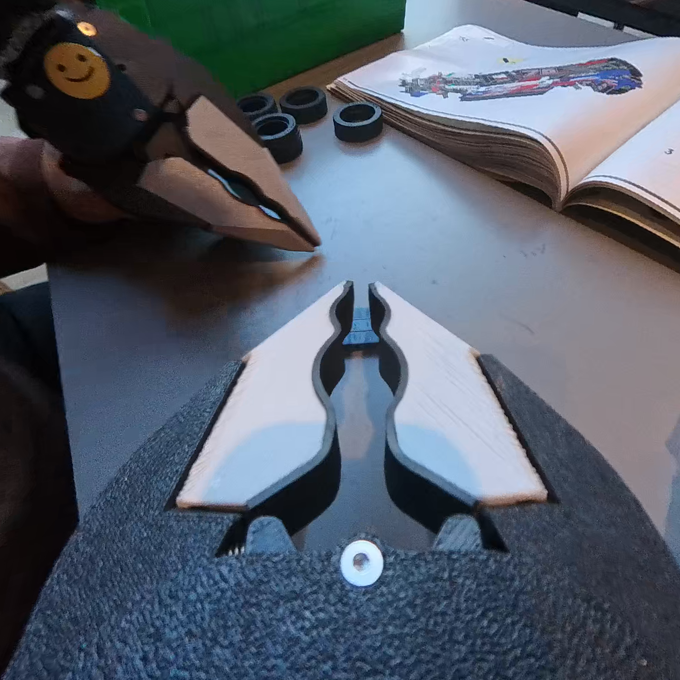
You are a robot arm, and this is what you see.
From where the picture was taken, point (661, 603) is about 5.0 centimeters away.
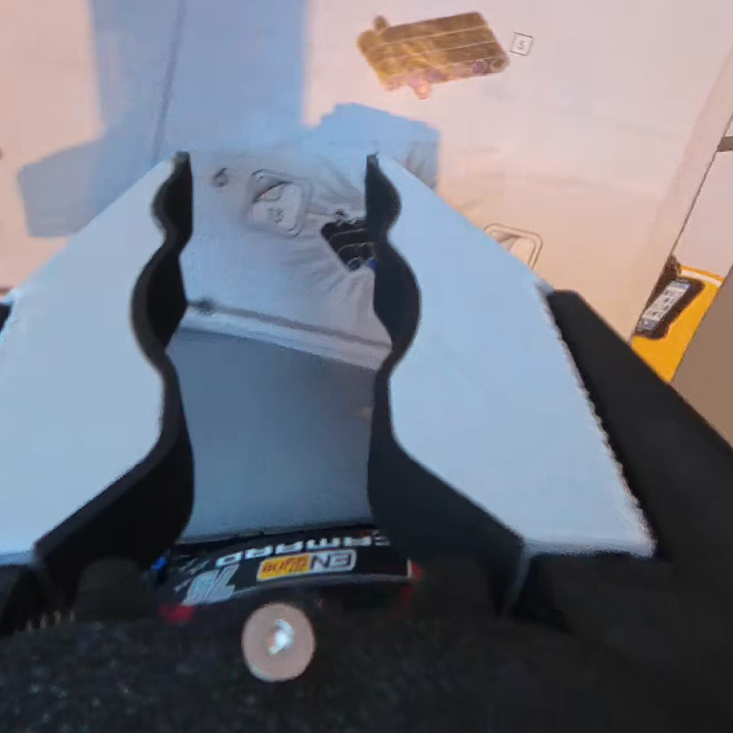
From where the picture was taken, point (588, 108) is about 15.9 centimeters away.
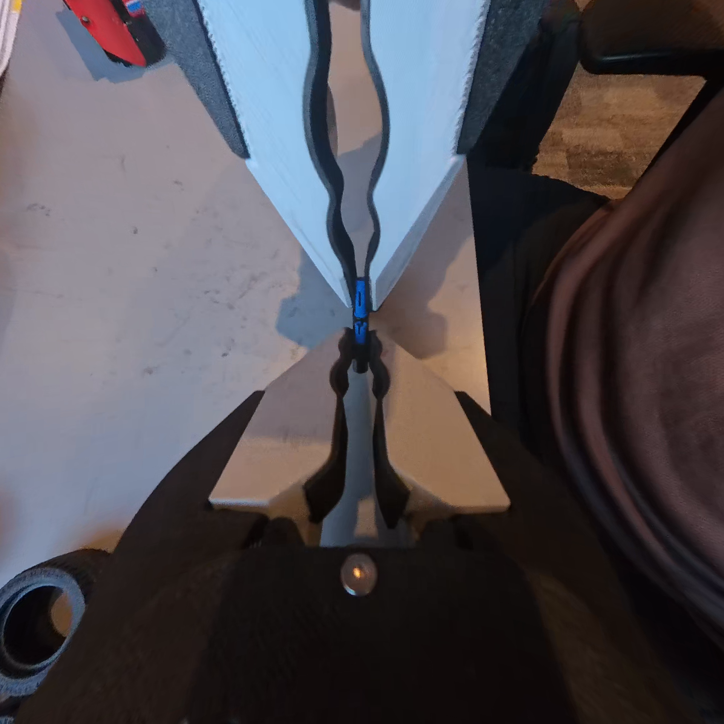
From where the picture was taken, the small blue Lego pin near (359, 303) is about 12.9 centimeters away.
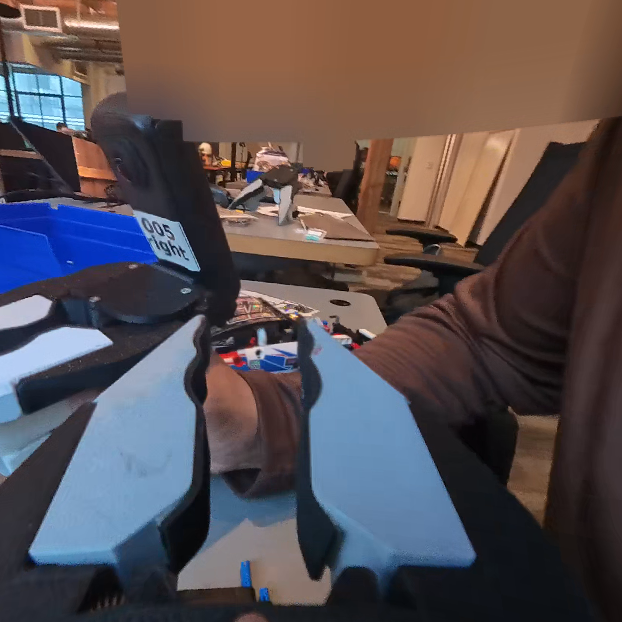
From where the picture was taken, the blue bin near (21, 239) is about 45.6 centimeters away.
